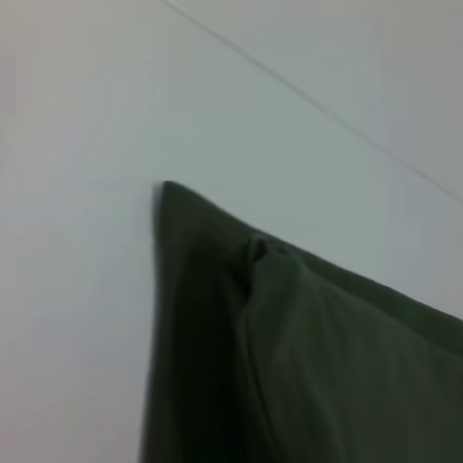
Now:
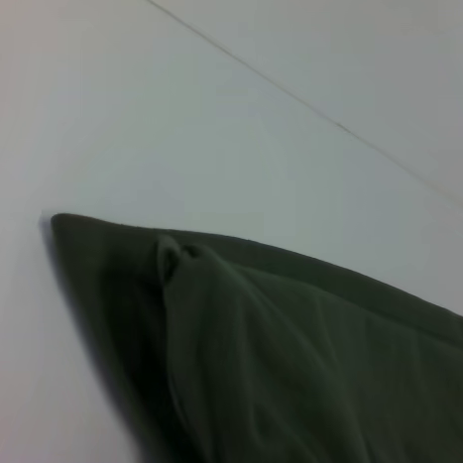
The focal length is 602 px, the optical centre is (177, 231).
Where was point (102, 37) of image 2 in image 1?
[216, 89]
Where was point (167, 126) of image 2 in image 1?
[270, 172]
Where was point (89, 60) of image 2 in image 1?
[206, 112]
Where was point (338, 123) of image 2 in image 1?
[423, 167]
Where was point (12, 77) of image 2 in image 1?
[144, 130]
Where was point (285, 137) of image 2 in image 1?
[374, 181]
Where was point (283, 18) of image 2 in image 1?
[373, 62]
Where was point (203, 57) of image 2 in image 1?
[302, 105]
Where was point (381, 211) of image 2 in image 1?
[462, 255]
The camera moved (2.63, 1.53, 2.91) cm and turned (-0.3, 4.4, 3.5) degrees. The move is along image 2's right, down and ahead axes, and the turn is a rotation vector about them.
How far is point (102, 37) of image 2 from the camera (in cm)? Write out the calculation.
Same point in image 1: (216, 89)
Lens distortion: small
Corrected for the turn = (216, 89) rotated by (0.3, -4.4, -3.5) degrees = (161, 85)
Disparity in x = 161 − 102 = 59 px
Pixels from centre = 161 − 177 = -16 px
Depth = (focal length × move right − pixels from centre × move ahead) ÷ disparity = (602 × 2.63 − (-16) × 2.91) ÷ 59 = (1583.26 − (-46.56)) ÷ 59 = 1629.82 ÷ 59 = 27.6 cm
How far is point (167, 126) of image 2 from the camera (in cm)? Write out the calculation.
Same point in image 1: (270, 172)
Lens distortion: small
Corrected for the turn = (270, 172) rotated by (0.3, -4.4, -3.5) degrees = (219, 165)
Disparity in x = 219 − 167 = 52 px
Pixels from centre = 219 − 177 = 42 px
Depth = (focal length × move right − pixels from centre × move ahead) ÷ disparity = (602 × 2.63 − 42 × 2.91) ÷ 52 = (1583.26 − 122.22) ÷ 52 = 1461.04 ÷ 52 = 28.1 cm
